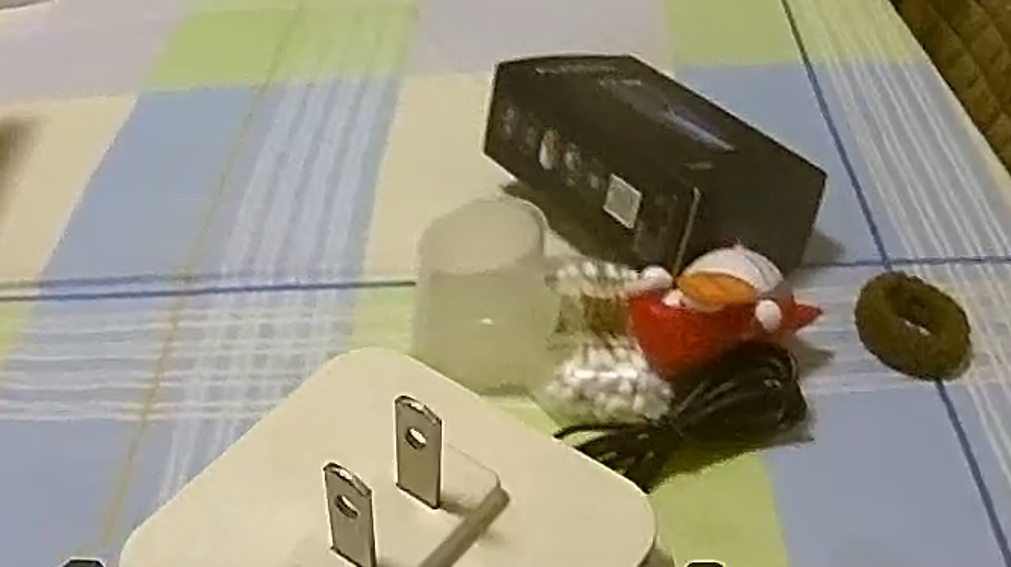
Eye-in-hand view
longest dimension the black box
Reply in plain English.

Around 149 millimetres, longest side.

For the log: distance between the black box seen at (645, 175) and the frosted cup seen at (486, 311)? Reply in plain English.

Roughly 78 millimetres in a straight line.

